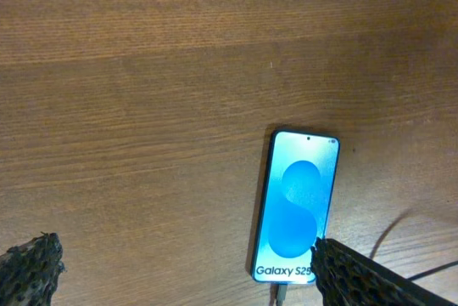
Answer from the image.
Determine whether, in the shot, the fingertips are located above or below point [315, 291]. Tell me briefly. The fingertips appear above point [315, 291] in the shot.
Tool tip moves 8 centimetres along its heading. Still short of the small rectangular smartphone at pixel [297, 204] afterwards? Yes.
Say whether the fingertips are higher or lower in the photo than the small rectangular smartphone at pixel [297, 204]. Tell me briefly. The fingertips are lower in the photo.
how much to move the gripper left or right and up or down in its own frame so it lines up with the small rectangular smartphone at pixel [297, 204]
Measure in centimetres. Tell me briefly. Shift 11.0 centimetres right and 9.9 centimetres down.
